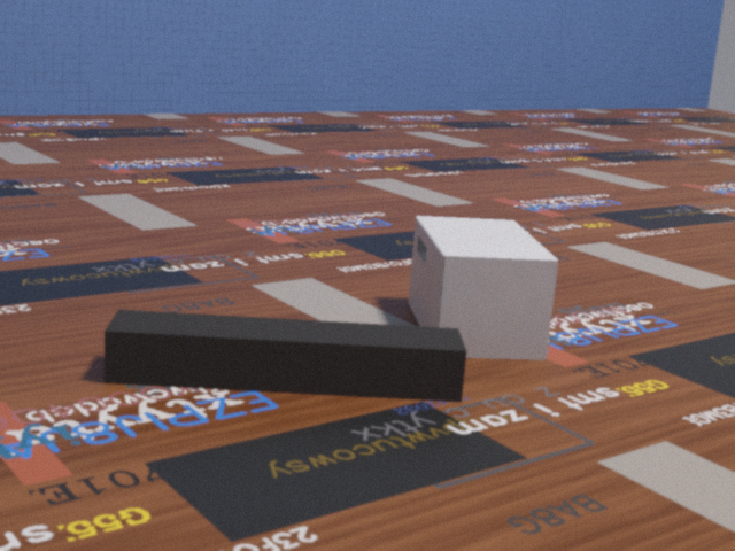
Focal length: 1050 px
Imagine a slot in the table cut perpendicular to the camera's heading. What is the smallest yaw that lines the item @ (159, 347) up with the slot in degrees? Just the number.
2
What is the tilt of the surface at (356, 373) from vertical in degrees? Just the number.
0
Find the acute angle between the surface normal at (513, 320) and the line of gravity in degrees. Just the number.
90
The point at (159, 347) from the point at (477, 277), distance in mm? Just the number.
121
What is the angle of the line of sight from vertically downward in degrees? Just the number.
75
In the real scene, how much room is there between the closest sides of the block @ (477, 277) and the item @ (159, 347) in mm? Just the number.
21
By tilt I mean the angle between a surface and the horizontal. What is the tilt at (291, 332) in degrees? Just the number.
0
